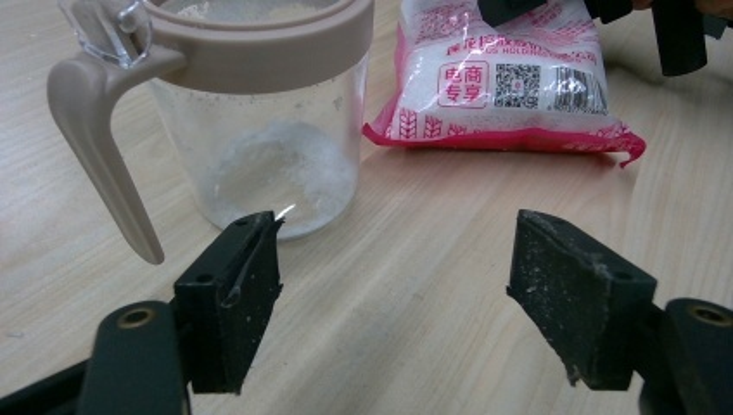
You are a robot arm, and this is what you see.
Q: pixel 305,87 further from lens than pixel 310,296
Format: JSON
A: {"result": false}
Q: Length of the straight line joining pixel 12,217 and pixel 23,229? In cm, please. Format: JSON
A: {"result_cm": 1.0}
Q: How far does pixel 560,23 lie from the point of view of this shot? In cm, please. Format: JSON
A: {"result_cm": 21.9}
Q: I want to know how far pixel 306,242 is from pixel 310,296. In cm, please. Format: JSON
A: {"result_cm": 2.6}
Q: What's the distance from my viewpoint to pixel 23,229? In cm, please. Format: JSON
A: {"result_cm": 16.1}
